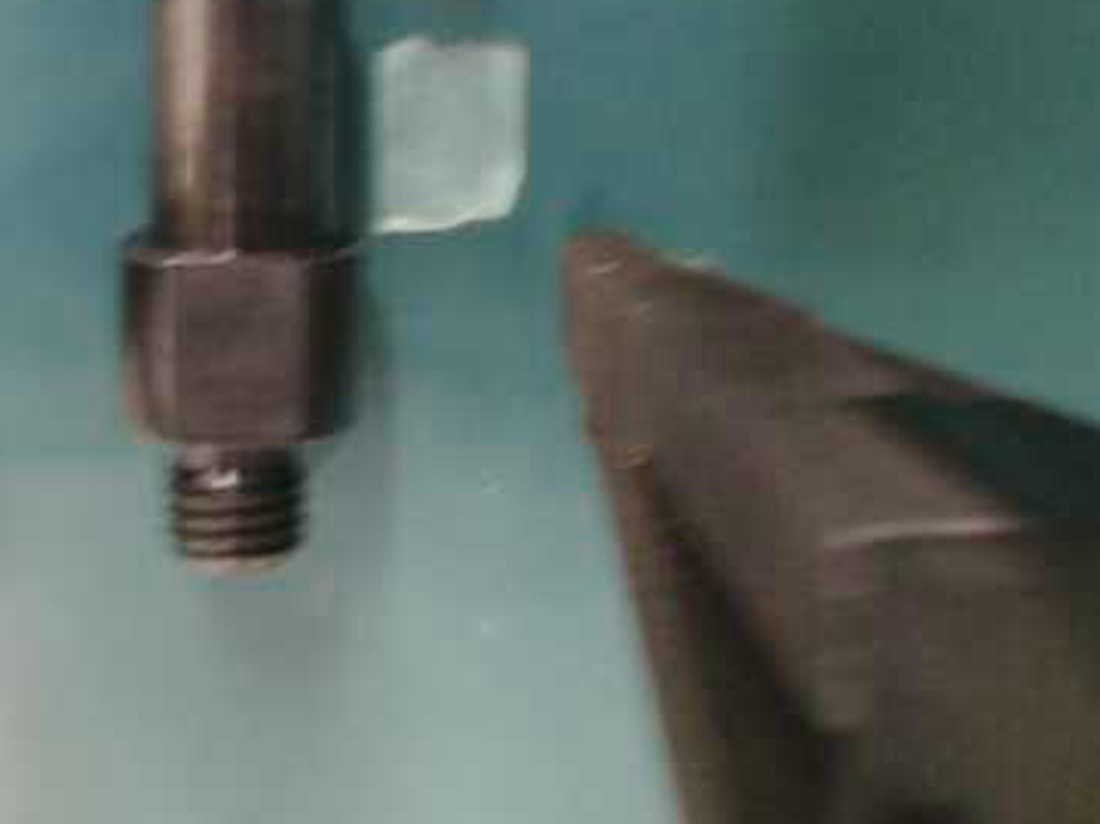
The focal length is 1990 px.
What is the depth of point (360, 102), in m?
0.164
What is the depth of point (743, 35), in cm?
16.3
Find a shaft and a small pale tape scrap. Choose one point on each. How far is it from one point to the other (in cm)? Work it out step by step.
Shaft: pixel (231, 261), depth: about 15.2 cm
Small pale tape scrap: pixel (455, 136), depth: about 16.5 cm
Difference across the image: about 2.1 cm
Depth difference = 16.5 - 15.2 = 1.3 cm
Distance = sqrt(difference across the image^2 + depth difference^2) = sqrt(2.1^2 + 1.3^2) = 2.5 cm
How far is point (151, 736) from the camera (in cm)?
17.8
